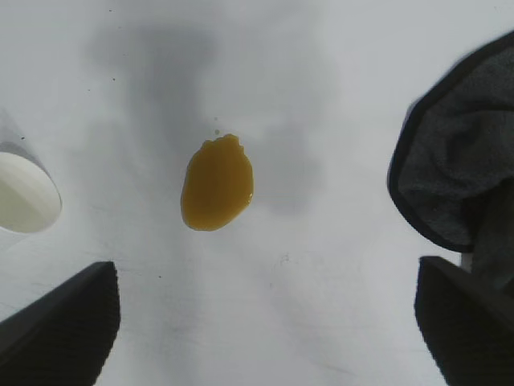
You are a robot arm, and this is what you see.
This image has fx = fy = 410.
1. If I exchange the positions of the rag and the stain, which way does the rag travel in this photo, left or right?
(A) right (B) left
(B) left
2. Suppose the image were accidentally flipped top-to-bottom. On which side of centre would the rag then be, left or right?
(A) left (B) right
(B) right
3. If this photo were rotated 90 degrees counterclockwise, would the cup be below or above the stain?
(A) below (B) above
(A) below
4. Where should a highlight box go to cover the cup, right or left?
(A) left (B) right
(A) left
